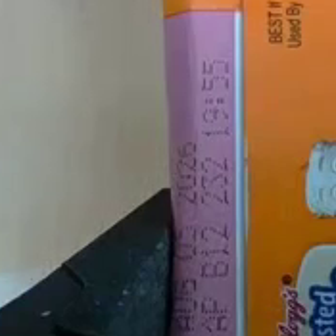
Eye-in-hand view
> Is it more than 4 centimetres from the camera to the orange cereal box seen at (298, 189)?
yep
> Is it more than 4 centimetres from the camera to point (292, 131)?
yep
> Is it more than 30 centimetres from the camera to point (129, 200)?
nope
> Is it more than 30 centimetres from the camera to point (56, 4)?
nope
